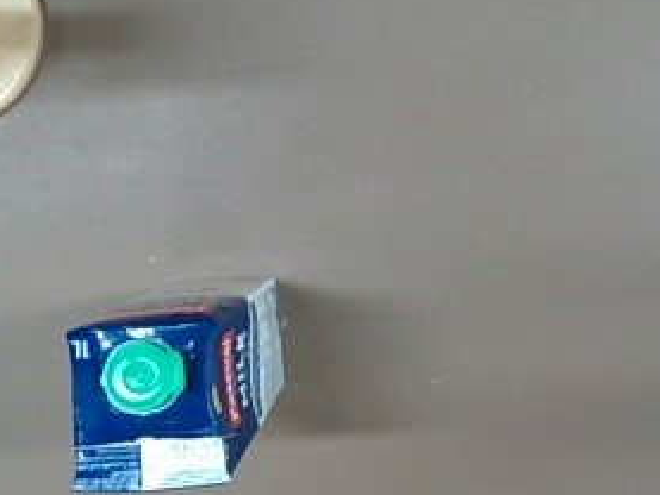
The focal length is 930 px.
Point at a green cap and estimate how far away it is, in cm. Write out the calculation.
Pixel: (141, 372)
Edge pixels: (101, 378), (184, 378)
Apparent size = 184 − 101 = 83 px
Physical size ≈ 3.6 cm
Depth = focal length × physical size ÷ apparent size = 930 × 3.6 ÷ 83 = 40.3 cm
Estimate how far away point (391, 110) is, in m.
0.58
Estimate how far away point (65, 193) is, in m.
0.58
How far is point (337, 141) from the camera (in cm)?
58.4
